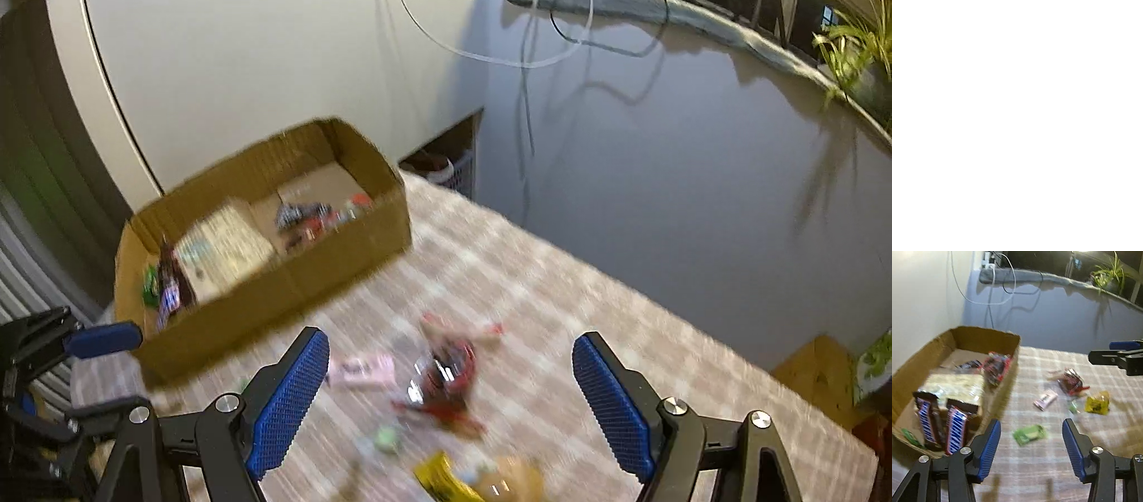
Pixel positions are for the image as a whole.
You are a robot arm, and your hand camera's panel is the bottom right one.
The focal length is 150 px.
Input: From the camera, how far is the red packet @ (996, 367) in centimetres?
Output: ~23 cm
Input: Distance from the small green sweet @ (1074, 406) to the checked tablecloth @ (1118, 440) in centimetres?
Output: ~10 cm
